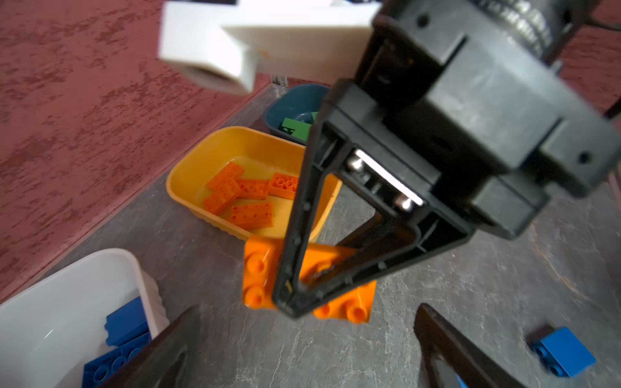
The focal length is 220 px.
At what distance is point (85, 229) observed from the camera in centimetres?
35.3

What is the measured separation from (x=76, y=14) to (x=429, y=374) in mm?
476

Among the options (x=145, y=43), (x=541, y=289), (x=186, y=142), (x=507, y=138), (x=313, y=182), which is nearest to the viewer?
(x=507, y=138)

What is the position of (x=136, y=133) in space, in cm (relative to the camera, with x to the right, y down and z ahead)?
(-30.1, -9.8, 38.3)

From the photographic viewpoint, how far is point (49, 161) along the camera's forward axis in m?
0.299

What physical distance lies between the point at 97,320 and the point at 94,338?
0.73 inches

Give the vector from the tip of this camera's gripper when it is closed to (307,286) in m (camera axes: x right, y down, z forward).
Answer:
(0.000, -0.012, 0.002)

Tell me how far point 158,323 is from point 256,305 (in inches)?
7.63

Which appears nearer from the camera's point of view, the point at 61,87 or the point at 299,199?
the point at 299,199

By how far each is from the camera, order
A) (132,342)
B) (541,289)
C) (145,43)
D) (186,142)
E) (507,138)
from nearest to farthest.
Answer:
(507,138) < (132,342) < (541,289) < (145,43) < (186,142)

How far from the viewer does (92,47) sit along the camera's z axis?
297 millimetres

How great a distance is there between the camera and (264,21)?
77 mm

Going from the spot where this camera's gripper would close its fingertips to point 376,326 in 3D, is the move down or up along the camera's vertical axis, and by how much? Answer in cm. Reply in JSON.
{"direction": "down", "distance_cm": 9.9}

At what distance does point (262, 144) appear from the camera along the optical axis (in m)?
0.389

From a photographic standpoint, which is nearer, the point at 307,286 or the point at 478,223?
the point at 478,223

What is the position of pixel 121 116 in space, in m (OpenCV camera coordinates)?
(-0.303, -0.116, 0.353)

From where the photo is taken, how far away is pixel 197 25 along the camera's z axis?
0.081m

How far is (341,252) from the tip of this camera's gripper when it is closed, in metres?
0.031

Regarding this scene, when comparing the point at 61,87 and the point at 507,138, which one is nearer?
the point at 507,138

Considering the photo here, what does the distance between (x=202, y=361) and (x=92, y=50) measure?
40.4 cm

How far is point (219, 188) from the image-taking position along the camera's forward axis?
365mm

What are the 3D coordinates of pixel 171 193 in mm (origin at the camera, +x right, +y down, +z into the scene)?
(-191, 1, 306)

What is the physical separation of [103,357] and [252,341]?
0.500 feet

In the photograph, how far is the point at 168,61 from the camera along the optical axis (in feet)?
0.279

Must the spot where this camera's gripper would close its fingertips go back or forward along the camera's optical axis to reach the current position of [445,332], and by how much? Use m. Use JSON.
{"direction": "back", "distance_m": 0.019}

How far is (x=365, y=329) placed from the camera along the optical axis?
260mm

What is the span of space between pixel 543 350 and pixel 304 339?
0.841 ft
